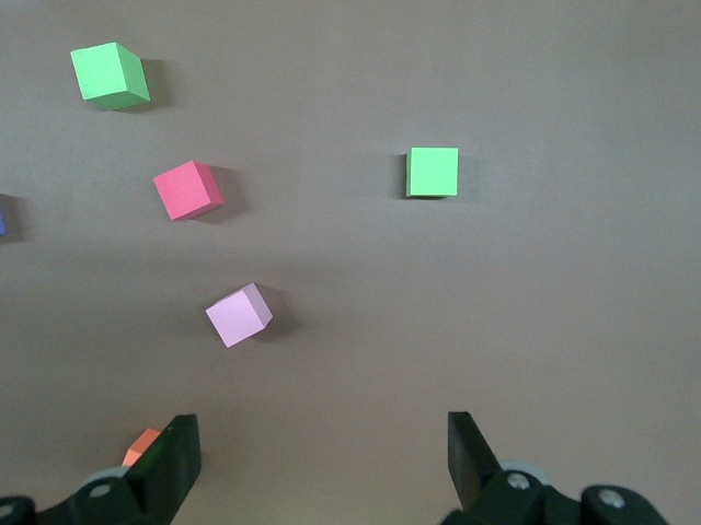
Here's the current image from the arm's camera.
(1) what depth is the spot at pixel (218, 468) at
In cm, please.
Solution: About 67.1 cm.
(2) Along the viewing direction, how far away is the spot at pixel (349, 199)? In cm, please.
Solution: About 61.3 cm.
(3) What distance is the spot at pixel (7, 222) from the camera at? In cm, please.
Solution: About 62.8 cm.
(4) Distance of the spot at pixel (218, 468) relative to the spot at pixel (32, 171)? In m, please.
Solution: About 0.533 m.
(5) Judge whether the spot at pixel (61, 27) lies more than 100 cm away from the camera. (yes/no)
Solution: No.
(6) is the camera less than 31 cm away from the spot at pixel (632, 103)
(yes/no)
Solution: No.
